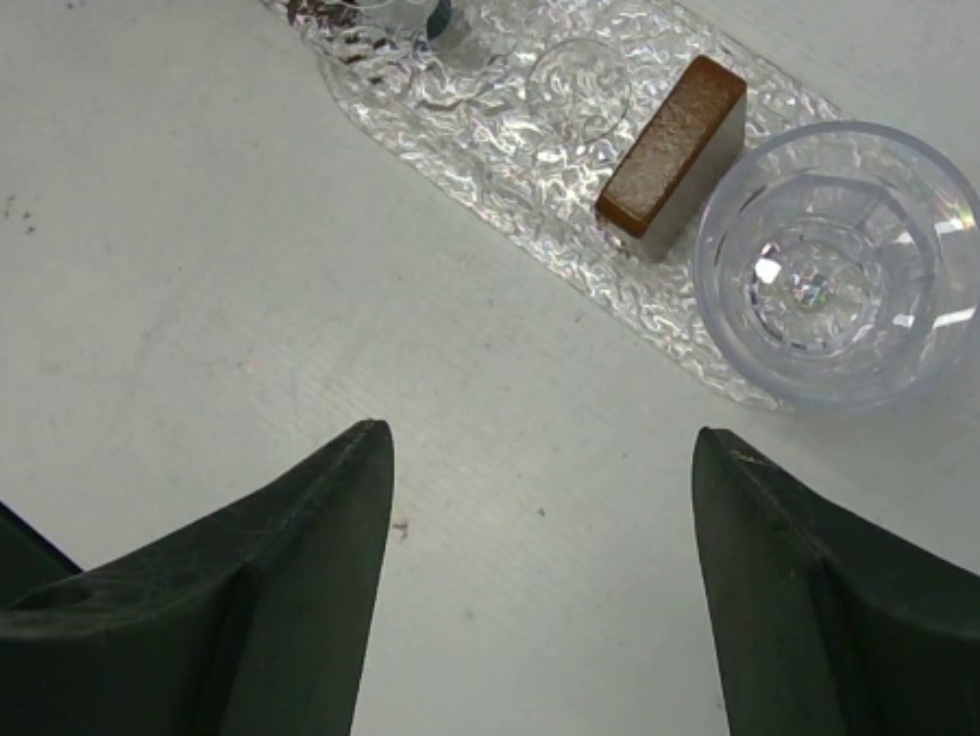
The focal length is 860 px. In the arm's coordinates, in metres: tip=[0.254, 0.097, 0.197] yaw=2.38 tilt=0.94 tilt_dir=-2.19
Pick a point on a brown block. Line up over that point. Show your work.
Brown block: at (687, 144)
Where the gripper would land: (639, 415)
Error right in the image ≈ 0.022 m
Error up in the image ≈ 0.086 m
Image right, in the arm's axes = (cos(yaw), sin(yaw)) = (cos(2.38), sin(2.38)) = (-0.724, 0.690)
Image up, in the arm's axes = (-sin(yaw), cos(yaw)) = (-0.690, -0.724)
Move = error right × image right + error up × image up = 0.022 × (-0.724, 0.690) + 0.086 × (-0.690, -0.724) = (-0.075, -0.047) m
Goal = tip + move = (0.254, 0.097) + (-0.075, -0.047) = (0.179, 0.050) m
Length of the move = √((-0.075)² + (-0.047)²) = 0.089 m
Lined up before the move (within 0.02 m)? 0.089 ≥ 0.02, so no
